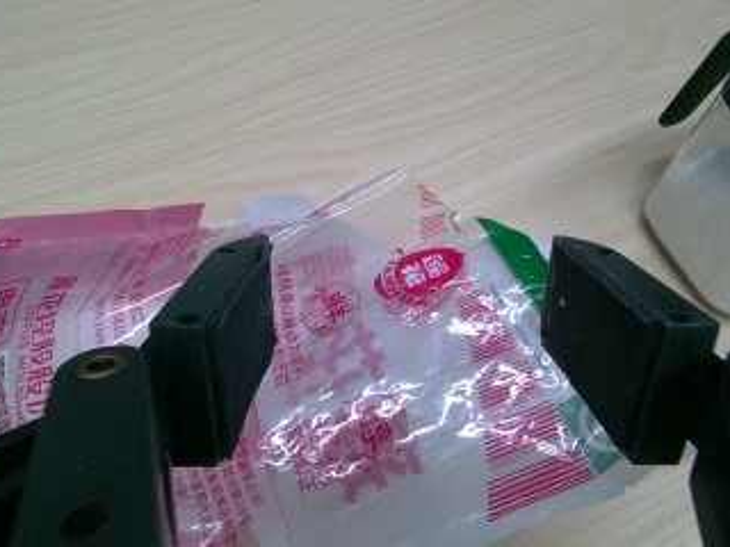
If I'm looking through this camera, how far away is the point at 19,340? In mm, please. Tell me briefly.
About 145 millimeters from the camera.
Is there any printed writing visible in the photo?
Yes, there is pink and red printed writing on the plastic packaging.
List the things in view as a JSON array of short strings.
["clear plastic packaging with pink print", "pink printed packaging", "clear container with pale contents and a dark handle or spout", "black gripper fingers", "light wood-grain table"]
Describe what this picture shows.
Black gripper fingers are positioned around shiny plastic packaging with pink print on a light wood-grain table, with a clear container of something pale at the right edge.
